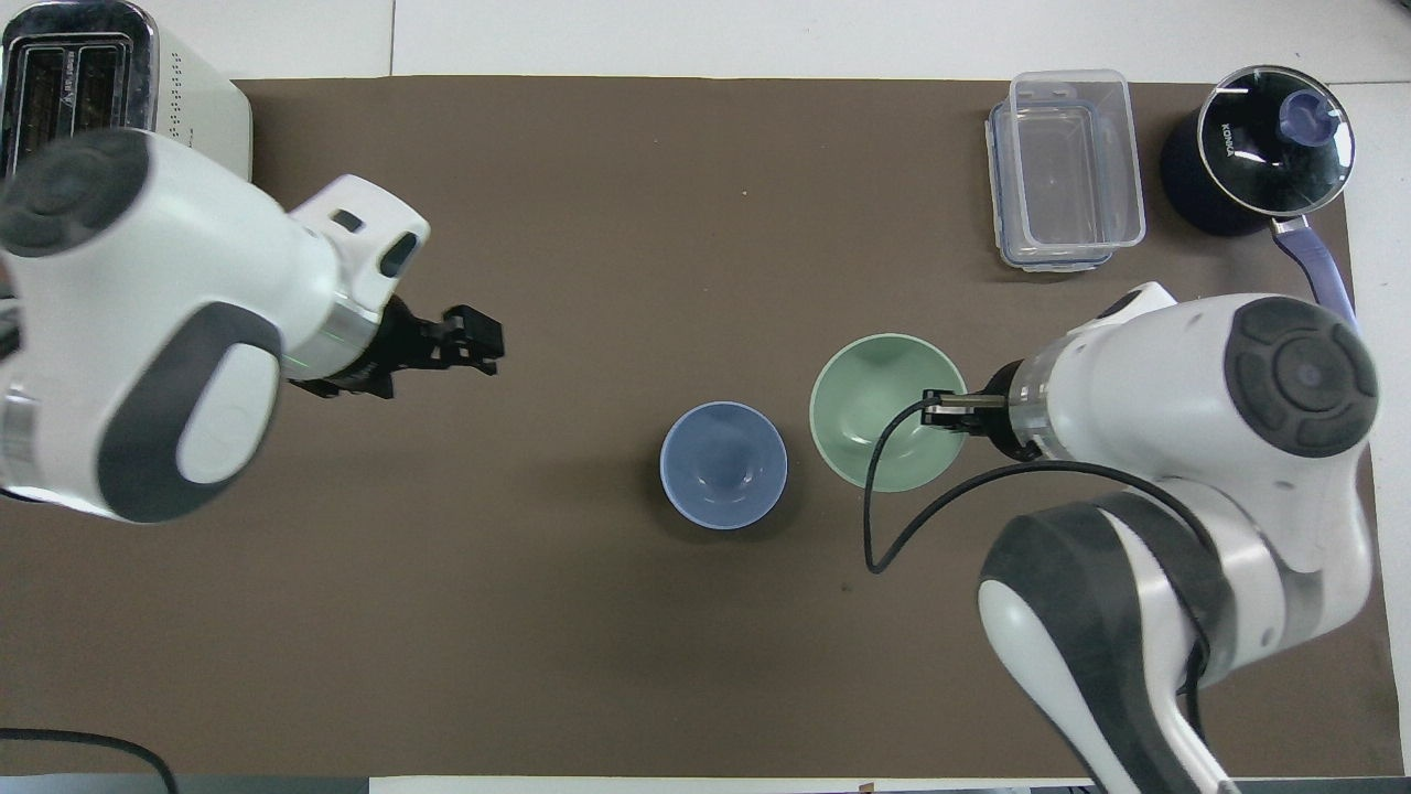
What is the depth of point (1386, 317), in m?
0.87
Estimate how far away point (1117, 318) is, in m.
0.46
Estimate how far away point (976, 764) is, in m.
0.81
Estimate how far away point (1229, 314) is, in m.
0.33
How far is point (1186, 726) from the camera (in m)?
0.32
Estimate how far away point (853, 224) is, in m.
0.88
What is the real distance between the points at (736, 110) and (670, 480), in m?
0.44
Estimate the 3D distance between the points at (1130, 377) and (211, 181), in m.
0.44
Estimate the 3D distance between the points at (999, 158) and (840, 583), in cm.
52.0
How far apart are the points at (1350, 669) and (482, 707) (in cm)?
94.2
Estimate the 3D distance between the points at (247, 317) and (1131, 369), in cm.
42.8
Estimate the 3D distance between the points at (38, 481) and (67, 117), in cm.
58.5
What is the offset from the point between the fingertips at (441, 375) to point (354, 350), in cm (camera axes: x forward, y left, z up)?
-18.1, -1.0, 1.0
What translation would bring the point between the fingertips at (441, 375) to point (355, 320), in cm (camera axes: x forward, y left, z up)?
-19.1, -1.5, 2.7
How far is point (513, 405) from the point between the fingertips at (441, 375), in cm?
21.8
